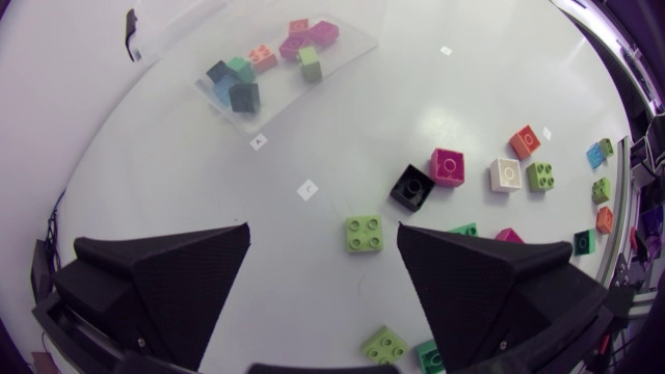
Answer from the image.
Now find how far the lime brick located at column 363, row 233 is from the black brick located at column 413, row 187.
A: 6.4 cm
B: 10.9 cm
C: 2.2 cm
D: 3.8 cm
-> A
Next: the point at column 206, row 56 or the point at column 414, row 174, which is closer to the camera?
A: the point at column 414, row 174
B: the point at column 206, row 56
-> B
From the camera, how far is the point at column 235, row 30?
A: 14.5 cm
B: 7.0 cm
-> A
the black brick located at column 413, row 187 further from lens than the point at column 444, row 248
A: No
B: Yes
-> B
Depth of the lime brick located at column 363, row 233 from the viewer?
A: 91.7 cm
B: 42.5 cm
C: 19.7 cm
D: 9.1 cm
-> C
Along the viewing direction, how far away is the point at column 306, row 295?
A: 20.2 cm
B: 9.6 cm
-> A
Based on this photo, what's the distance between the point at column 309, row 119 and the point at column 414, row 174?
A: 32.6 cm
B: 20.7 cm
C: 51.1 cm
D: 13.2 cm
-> D
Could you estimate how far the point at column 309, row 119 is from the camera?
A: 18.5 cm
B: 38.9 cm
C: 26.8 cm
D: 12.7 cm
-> C
